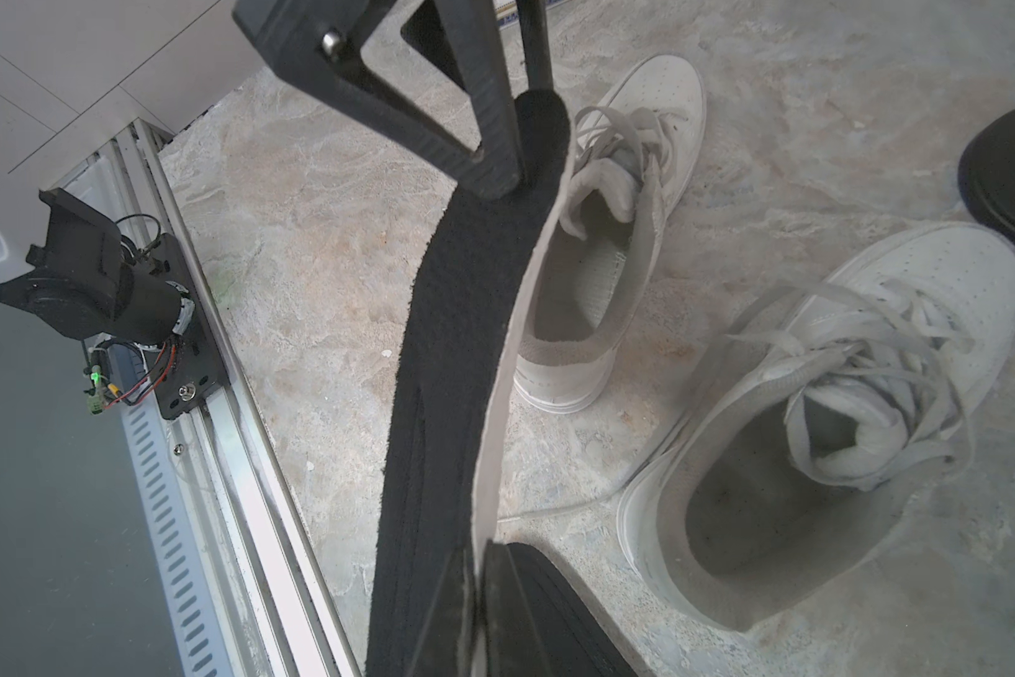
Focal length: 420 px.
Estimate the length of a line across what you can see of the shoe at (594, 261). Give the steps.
Real size: about 32.3 cm
Edge pixels: (545, 410), (663, 55)
Size in pixels = sqrt((663 - 545)^2 + (410 - 55)^2) = 374 px
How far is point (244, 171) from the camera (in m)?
0.502
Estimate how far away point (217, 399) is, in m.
0.407
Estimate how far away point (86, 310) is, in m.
0.345
